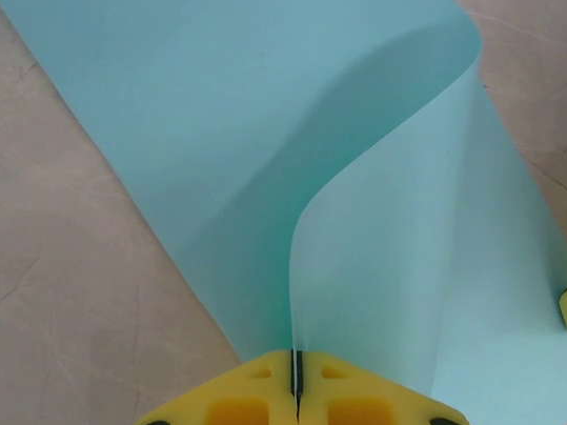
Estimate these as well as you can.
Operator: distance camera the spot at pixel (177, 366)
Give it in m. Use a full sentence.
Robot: In camera coordinates, the spot at pixel (177, 366) has a depth of 0.096 m.
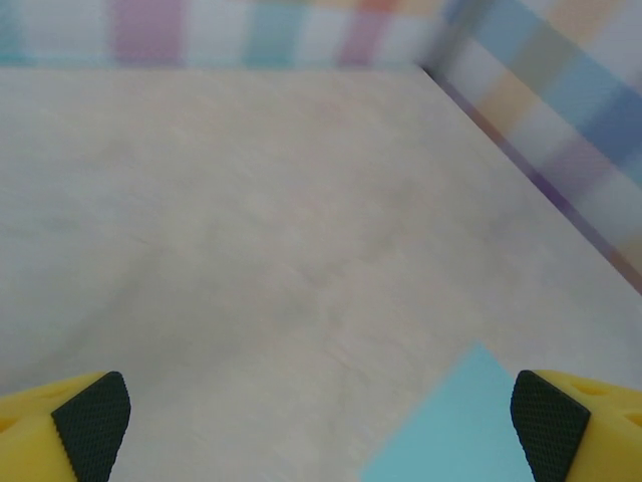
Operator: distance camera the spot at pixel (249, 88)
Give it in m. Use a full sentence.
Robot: In camera coordinates, the spot at pixel (249, 88) has a depth of 0.529 m.
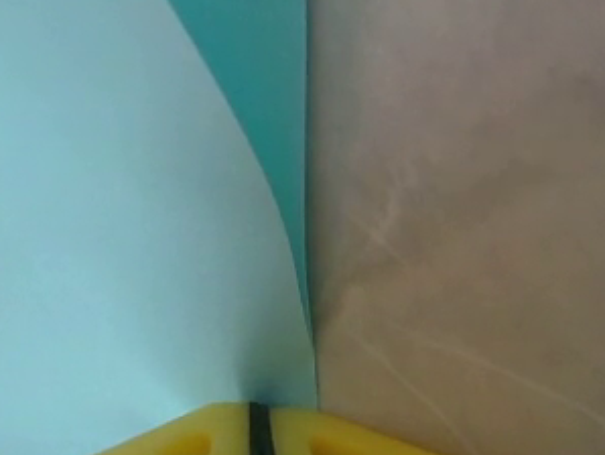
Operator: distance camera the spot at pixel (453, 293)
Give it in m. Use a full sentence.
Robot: In camera coordinates, the spot at pixel (453, 293) has a depth of 0.072 m.
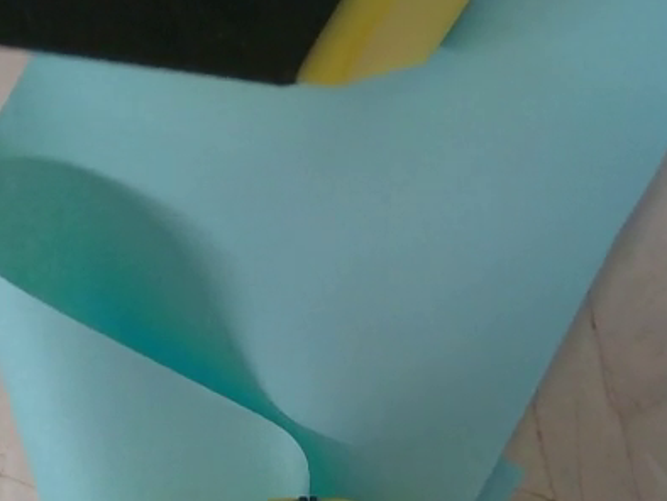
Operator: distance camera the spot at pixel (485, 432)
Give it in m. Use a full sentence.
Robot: In camera coordinates, the spot at pixel (485, 432) has a depth of 0.093 m.
